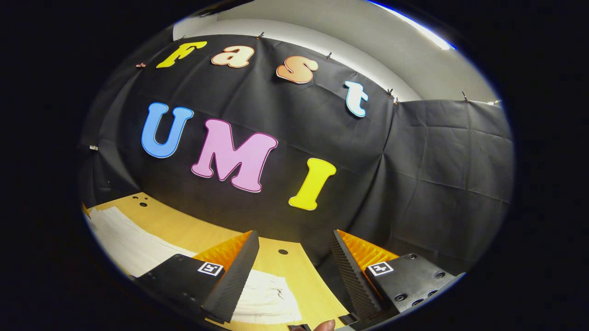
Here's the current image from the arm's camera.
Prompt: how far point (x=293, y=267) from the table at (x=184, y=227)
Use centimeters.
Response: approx. 53 centimeters

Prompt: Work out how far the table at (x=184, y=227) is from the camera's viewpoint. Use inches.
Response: approx. 19 inches

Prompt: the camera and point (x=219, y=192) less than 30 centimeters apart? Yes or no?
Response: no

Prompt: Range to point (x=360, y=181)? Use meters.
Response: approx. 0.79 meters

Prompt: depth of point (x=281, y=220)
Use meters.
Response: approx. 0.73 meters

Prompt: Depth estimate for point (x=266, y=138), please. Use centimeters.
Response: approx. 64 centimeters

